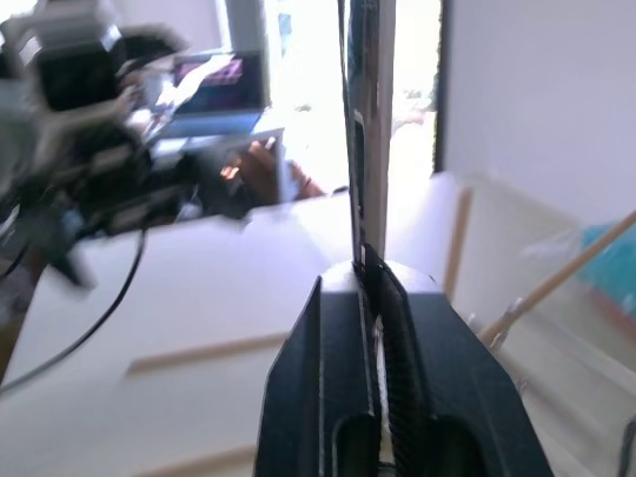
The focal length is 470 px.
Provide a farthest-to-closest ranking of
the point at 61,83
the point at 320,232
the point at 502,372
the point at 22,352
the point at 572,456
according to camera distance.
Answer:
the point at 320,232
the point at 22,352
the point at 572,456
the point at 61,83
the point at 502,372

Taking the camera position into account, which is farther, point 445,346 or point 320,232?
point 320,232

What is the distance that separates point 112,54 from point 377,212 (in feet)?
0.66

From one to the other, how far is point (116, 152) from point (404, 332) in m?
0.22

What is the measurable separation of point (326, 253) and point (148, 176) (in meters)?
0.47

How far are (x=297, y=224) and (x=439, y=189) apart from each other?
0.29 meters

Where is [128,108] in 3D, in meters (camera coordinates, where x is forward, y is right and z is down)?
(0.245, -0.102, -0.070)

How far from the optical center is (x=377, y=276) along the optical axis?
0.09 metres

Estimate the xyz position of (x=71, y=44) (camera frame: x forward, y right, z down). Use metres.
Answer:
(0.212, -0.116, -0.092)

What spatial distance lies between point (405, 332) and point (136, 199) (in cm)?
22.3

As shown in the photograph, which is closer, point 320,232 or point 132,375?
point 132,375

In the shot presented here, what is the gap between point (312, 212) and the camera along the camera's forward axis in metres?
0.84

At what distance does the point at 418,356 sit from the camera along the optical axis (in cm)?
6.7

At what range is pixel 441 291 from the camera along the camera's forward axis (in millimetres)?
80

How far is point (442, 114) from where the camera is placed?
41.64 inches

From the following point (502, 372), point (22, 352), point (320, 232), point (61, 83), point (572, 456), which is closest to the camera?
point (502, 372)

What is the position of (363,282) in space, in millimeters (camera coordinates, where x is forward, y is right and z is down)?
(89, 9, 8)

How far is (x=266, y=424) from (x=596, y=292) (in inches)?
20.50

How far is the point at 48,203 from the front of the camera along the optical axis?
9.31 inches

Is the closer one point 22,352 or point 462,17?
point 22,352

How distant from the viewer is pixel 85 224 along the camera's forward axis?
249 millimetres

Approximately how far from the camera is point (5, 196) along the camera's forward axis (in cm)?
22.9

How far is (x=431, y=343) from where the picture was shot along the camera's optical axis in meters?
0.07
